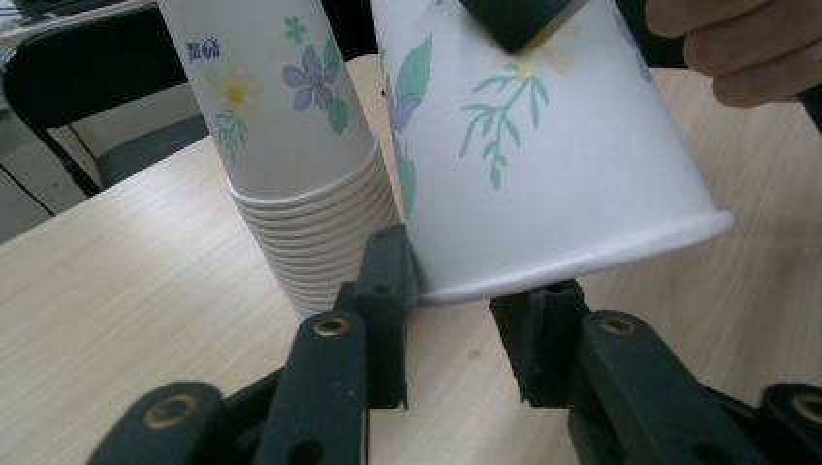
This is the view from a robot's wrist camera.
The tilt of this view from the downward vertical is 52 degrees.
